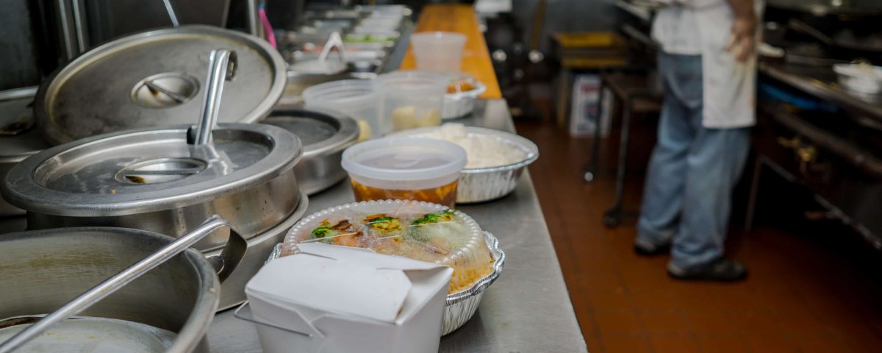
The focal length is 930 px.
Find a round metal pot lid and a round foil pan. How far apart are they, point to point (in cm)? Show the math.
Round metal pot lid: pixel (157, 83), depth ≈ 101.7 cm
Round foil pan: pixel (462, 297), depth ≈ 75.7 cm
Difference in the image plane ≈ 38.6 cm
Depth difference = 101.7 − 75.7 = 26.0 cm
Total distance = √(difference in the image plane² + depth difference²) = √(38.6² + 26.0²) = 46.5 cm
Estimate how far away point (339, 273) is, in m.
0.679
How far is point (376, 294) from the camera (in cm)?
65.9
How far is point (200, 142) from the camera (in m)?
0.876
